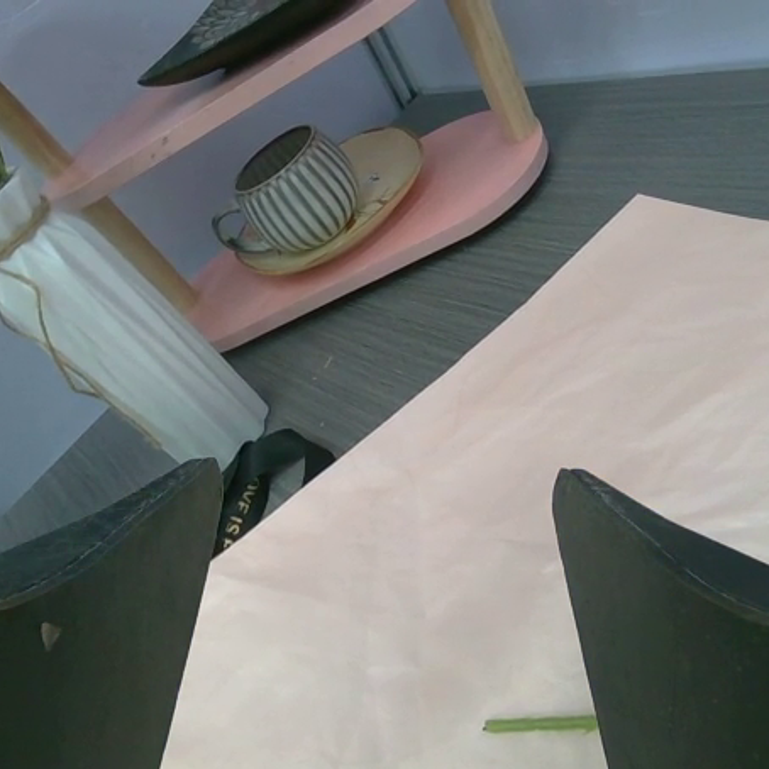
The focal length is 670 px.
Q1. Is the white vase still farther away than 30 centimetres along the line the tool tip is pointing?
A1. No.

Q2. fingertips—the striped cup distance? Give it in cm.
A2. 42.6 centimetres.

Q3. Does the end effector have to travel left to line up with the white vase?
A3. Yes.

